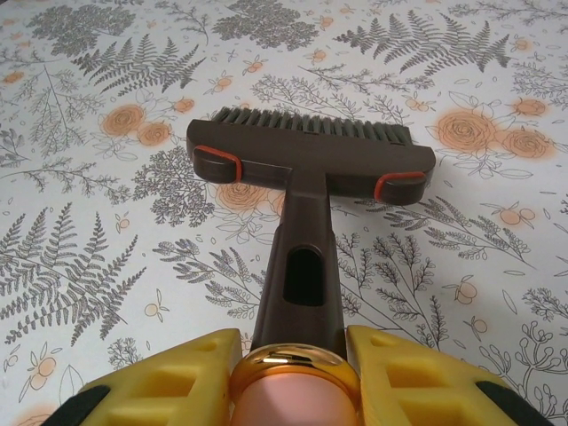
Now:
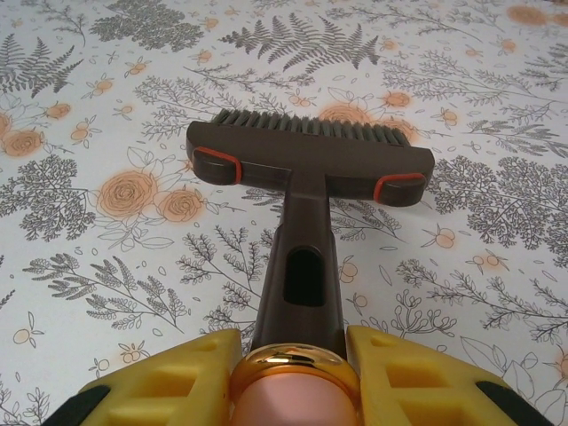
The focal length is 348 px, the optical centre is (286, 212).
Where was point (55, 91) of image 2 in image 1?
[181, 87]
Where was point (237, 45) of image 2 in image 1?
[352, 45]
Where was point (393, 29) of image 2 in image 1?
[528, 27]
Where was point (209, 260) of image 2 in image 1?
hidden
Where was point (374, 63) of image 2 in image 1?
[504, 65]
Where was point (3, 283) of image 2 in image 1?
[136, 260]
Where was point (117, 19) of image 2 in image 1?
[237, 19]
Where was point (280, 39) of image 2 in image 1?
[398, 38]
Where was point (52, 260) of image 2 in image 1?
[177, 244]
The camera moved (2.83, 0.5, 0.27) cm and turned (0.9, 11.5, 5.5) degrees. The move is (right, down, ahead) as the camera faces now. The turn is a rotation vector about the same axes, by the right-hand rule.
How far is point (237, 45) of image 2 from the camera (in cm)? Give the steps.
Same point in image 1: (352, 45)
Lens distortion: small
Without the rotation = (352, 45) rotated by (-0.9, -11.5, -5.5) degrees = (266, 52)
Shift in x = 266 − 237 = 29 px
Pixels from centre = 266 − 286 = -20 px
Depth = (focal length × move right − pixels from centre × move ahead) ÷ shift = (348 × 2.83 − (-20) × 0.27) ÷ 29 = (984.84 − (-5.4)) ÷ 29 = 990.24 ÷ 29 = 34.1 cm
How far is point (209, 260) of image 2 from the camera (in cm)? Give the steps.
Same point in image 1: hidden, so can't triangulate
Depth ≈ 21.5 cm
